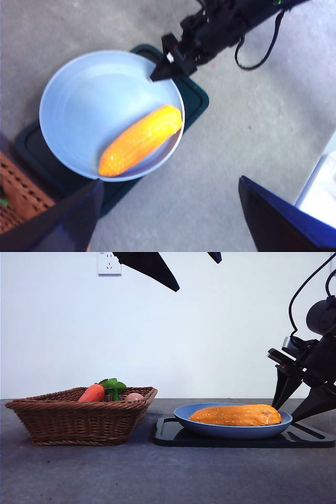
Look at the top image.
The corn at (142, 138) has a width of 4.6 cm.
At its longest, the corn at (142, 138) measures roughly 13.9 cm.
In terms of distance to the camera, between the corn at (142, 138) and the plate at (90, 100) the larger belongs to the plate.
